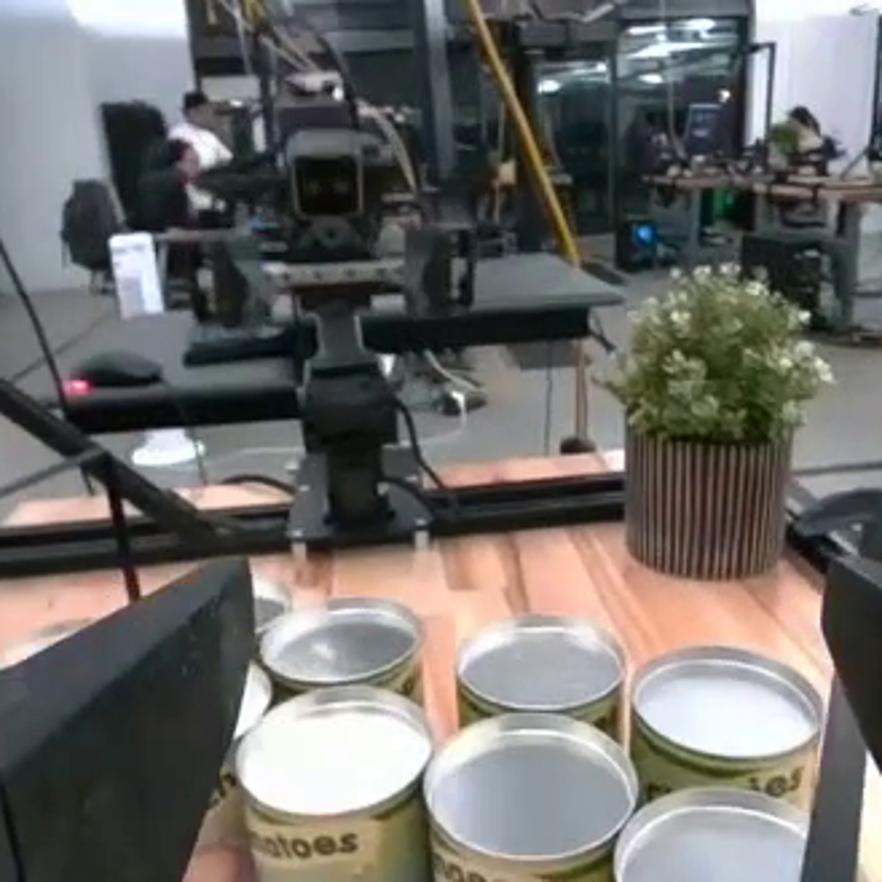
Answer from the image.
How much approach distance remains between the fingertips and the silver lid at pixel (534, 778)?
roughly 0.126m
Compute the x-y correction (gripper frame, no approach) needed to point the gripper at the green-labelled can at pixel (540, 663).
right 0.017m, down 0.148m
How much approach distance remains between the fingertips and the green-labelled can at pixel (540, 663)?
roughly 0.193m
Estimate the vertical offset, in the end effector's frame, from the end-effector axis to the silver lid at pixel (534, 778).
down 0.144m
